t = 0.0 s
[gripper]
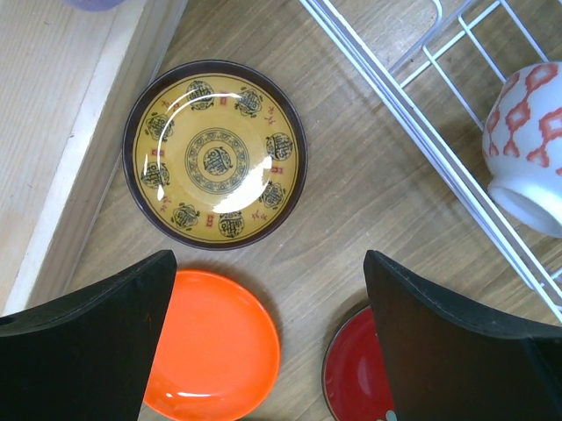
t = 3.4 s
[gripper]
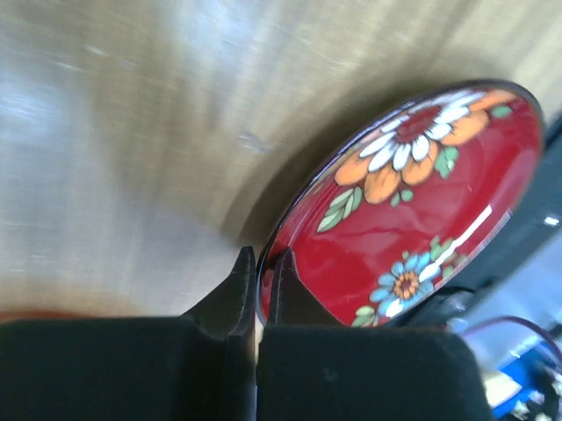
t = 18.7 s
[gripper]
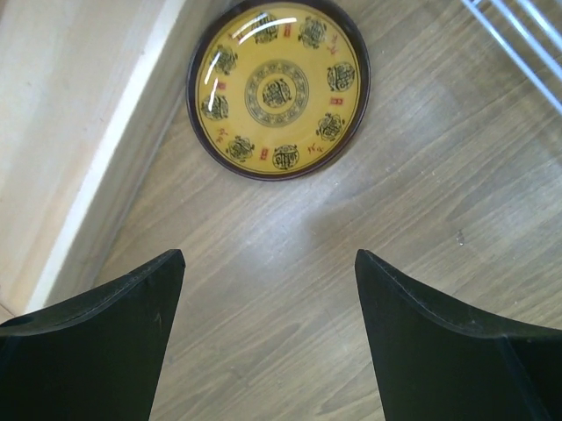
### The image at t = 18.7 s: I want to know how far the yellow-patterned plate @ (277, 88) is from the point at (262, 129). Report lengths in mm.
About 36 millimeters apart.

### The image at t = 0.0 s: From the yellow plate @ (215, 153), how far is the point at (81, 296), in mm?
Approximately 207 millimeters.

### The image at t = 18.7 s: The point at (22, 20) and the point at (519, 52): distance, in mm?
Just about 447 millimeters.

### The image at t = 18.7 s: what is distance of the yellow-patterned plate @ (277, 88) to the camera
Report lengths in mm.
Somewhere near 284 millimeters.

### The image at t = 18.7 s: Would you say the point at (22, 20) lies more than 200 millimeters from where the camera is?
Yes.

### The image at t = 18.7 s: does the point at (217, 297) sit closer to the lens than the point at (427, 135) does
No.

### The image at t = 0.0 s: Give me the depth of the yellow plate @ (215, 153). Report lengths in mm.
Maybe 288 millimeters.

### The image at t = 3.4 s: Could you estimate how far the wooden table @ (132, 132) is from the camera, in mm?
It's roughly 102 millimeters from the lens.

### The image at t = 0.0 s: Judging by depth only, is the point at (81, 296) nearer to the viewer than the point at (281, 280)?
Yes.

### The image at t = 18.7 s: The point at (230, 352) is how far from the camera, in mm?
Looks like 312 millimeters.

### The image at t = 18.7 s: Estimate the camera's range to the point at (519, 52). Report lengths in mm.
246 millimeters.

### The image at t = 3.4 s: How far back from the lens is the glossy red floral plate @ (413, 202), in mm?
About 169 millimeters from the camera.

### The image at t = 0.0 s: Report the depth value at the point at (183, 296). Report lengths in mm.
Close to 310 millimeters.

